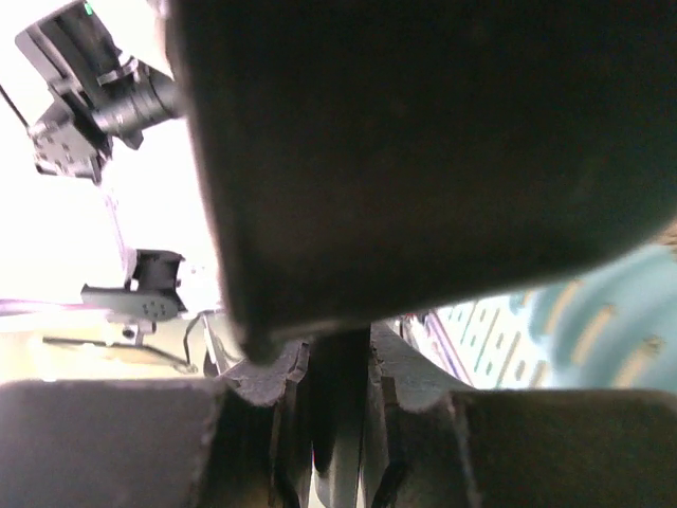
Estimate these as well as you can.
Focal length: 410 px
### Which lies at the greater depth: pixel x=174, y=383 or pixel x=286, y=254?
Pixel x=286, y=254

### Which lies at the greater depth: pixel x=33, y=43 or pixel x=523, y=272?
Pixel x=33, y=43

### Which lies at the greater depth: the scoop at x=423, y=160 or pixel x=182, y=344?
Pixel x=182, y=344

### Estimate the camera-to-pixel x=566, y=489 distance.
1.1 in

